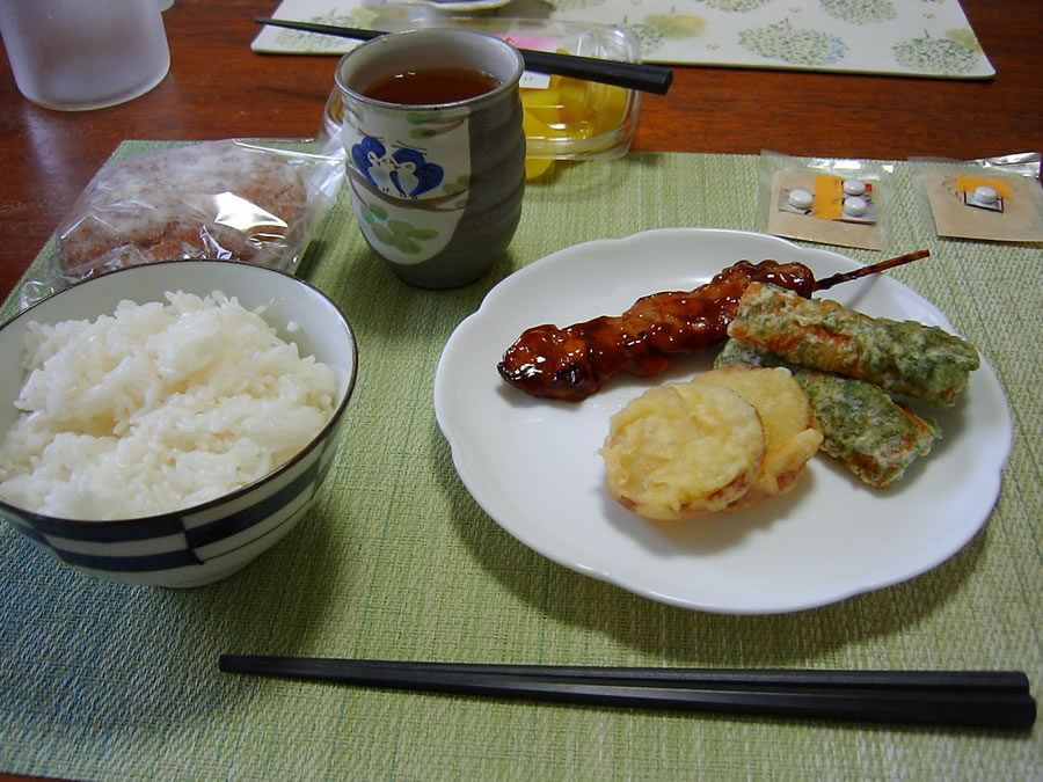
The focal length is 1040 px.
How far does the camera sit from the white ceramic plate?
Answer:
around 33.0 centimetres
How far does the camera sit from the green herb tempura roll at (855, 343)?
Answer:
around 35.7 centimetres
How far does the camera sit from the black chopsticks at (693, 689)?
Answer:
around 30.3 centimetres
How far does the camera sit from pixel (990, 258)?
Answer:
around 43.9 centimetres
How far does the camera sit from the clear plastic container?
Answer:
around 50.7 centimetres
